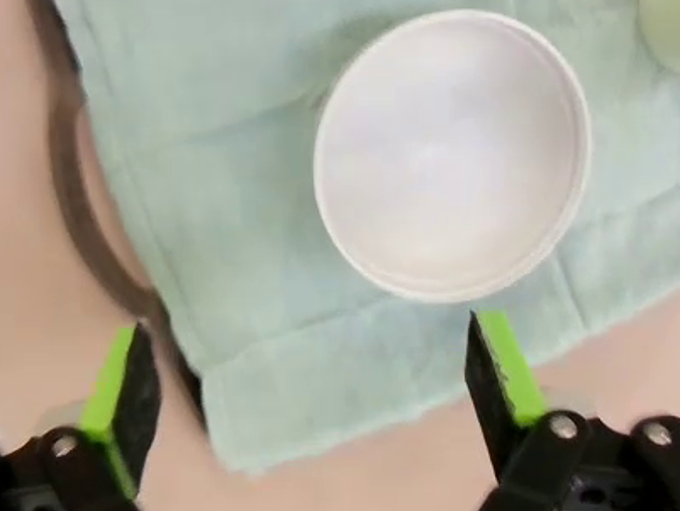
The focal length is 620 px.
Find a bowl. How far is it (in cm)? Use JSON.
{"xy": [453, 157], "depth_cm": 28.0}
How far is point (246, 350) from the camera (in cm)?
27.5
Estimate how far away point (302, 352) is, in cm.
28.0
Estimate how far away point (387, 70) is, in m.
0.255
